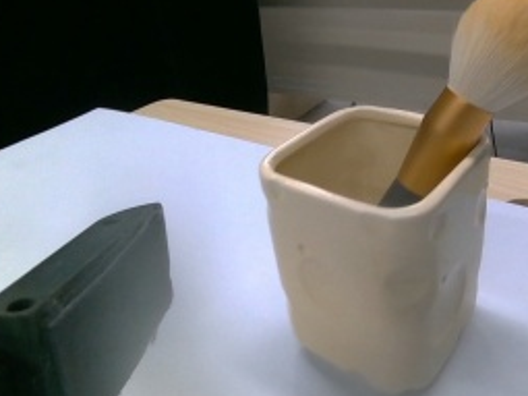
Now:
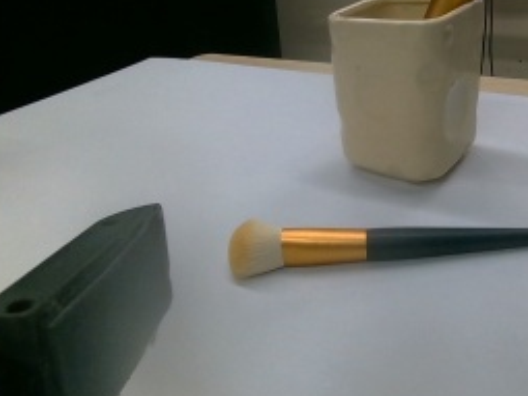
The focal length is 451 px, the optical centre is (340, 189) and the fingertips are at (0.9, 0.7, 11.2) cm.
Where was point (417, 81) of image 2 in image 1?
[388, 289]
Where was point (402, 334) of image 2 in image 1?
out of view
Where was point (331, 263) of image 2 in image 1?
out of view
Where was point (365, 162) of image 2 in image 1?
[320, 351]
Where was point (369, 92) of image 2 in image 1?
[320, 281]
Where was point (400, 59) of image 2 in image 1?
[363, 256]
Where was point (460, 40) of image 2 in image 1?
[455, 217]
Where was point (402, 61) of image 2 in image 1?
[366, 259]
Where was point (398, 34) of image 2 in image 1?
[359, 225]
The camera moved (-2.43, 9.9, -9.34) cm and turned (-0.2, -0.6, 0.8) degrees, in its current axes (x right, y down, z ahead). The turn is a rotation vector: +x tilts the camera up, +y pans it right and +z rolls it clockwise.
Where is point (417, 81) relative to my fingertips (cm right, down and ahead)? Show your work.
Match in image 1: (388, 289)
Lens distortion: small
With the camera's turn undone = (388, 289) rotated by (0.2, 0.6, -0.8) degrees = (394, 287)
Disparity in y = 287 − 81 = 206 px
Pixels from centre = 287 − 189 = 98 px
Depth = (focal length × move down − pixels from centre × move ahead) ÷ disparity = (451 × 9.9 − 98 × (-9.34)) ÷ 206 = (4464.9 − (-915.32)) ÷ 206 = 5380.22 ÷ 206 = 26.1 cm
Right of the camera = (x − centre x) × depth ÷ focal length = (417 − 340) × 26.1 ÷ 451 = 4.5 cm
Down from the camera = (y − centre y) × depth ÷ focal length = (81 − 189) × 26.1 ÷ 451 = -6.3 cm
From the fingertips = (right, down, depth) − fingertips = (4.5, -6.3, 26.1) − (0.9, 0.7, 11.2) = (3.6, -7.0, 14.9) cm
Between the fingers? no
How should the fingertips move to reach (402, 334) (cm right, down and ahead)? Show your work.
Match in image 1: out of view, so can't triangulate
Depth by eye ≈ 20.3 cm
Right of the camera = (x − centre x) × depth ÷ focal length = (402 − 340) × 20.3 ÷ 451 = 2.8 cm
Down from the camera = (y − centre y) × depth ÷ focal length = (334 − 189) × 20.3 ÷ 451 = 6.5 cm
From the fingertips = (right, down, depth) − fingertips = (2.8, 6.5, 20.3) − (0.9, 0.7, 11.2) = (1.9, 5.8, 9.1) cm
Between the fingers? no
